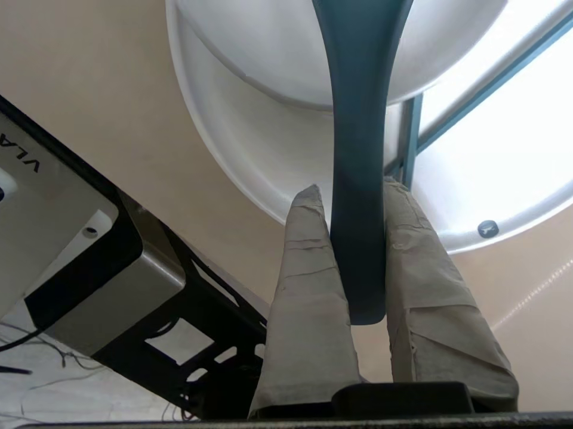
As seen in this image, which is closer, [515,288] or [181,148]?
[181,148]

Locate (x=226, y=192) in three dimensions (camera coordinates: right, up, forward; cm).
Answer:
(-3.6, 1.4, 24.1)

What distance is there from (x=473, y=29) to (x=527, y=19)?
0.261 ft

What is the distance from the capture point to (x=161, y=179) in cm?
23.9

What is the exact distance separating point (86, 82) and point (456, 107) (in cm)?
19.1

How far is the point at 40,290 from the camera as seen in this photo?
14.66 inches

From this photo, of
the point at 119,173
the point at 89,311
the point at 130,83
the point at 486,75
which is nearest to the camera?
the point at 486,75

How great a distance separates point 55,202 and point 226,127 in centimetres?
16.9

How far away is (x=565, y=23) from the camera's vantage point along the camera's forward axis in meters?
0.158

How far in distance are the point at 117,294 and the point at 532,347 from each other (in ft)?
1.206

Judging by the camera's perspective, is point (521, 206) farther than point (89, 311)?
No

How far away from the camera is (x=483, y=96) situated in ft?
0.591

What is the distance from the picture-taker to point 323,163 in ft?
0.708

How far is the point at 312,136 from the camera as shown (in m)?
0.207

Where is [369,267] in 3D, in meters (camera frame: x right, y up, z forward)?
(0.026, -0.016, 0.117)

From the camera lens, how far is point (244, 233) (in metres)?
0.258

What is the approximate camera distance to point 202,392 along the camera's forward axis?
445 millimetres
